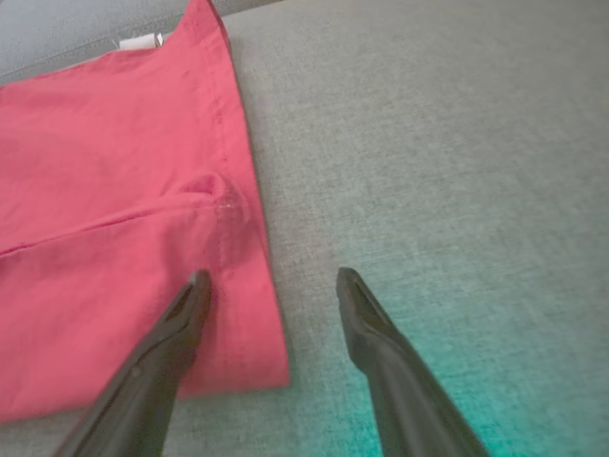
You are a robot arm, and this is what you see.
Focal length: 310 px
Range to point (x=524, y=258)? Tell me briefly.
11.2 centimeters, roughly.
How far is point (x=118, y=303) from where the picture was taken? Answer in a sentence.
The camera is 9.8 centimeters from point (x=118, y=303).
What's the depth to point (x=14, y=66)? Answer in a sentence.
It's roughly 39.8 centimeters from the lens.
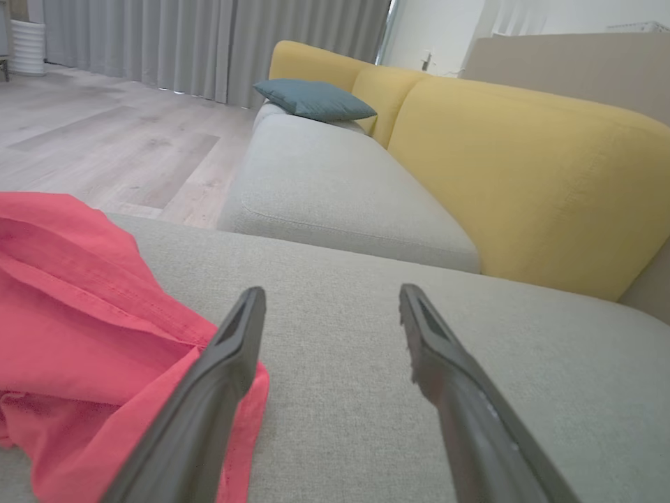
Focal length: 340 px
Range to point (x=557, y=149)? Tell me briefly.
66.4 centimeters, roughly.
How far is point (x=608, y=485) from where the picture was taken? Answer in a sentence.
The camera is 25.1 centimeters from point (x=608, y=485).
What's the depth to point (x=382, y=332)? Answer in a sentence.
It's roughly 33.6 centimeters from the lens.
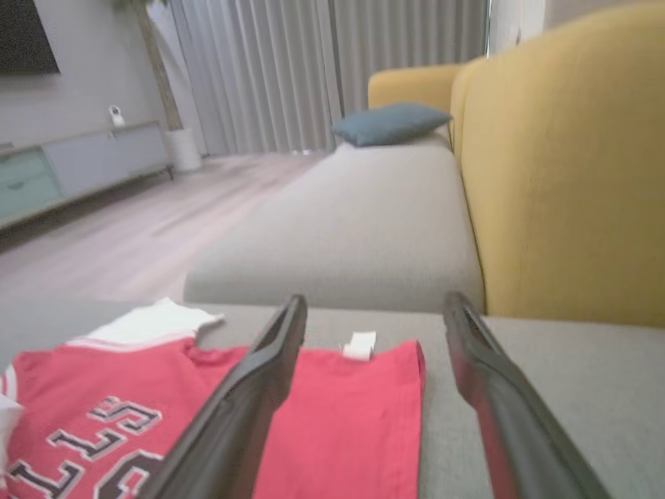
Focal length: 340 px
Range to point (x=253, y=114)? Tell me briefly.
382.2 centimeters, roughly.
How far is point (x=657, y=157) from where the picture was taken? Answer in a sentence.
The camera is 32.1 centimeters from point (x=657, y=157).
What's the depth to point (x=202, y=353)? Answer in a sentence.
It's roughly 33.9 centimeters from the lens.
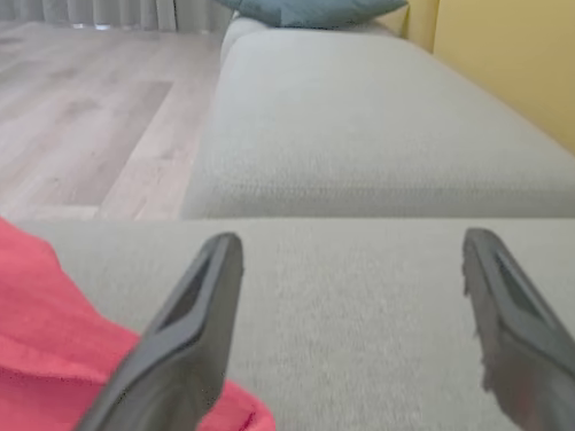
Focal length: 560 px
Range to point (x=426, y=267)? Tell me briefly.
41.6 centimeters, roughly.
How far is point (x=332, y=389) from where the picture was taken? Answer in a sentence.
The camera is 30.2 centimeters from point (x=332, y=389).
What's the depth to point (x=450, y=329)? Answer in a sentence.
It's roughly 34.4 centimeters from the lens.
